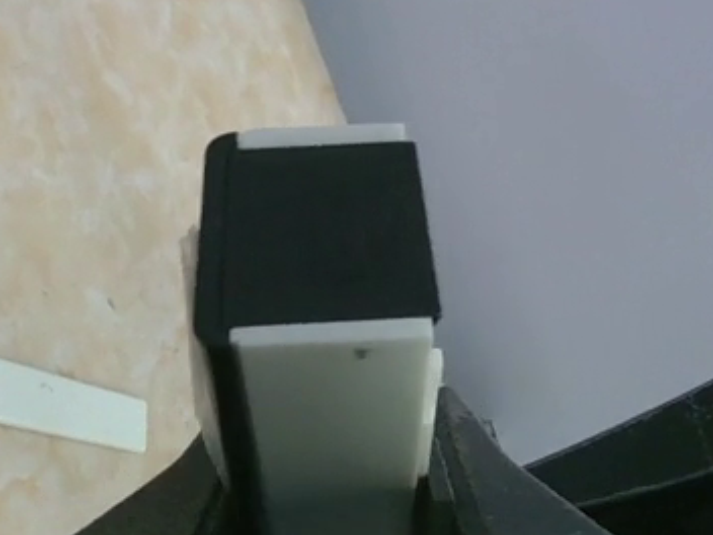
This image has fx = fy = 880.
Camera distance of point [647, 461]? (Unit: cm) 18.3 cm.
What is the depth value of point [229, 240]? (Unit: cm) 8.6 cm.
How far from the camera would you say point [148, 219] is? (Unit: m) 0.506 m.
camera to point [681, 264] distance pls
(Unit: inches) 30.8 in.
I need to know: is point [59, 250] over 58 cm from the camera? No.
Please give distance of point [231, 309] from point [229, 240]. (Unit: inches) 0.3 in.
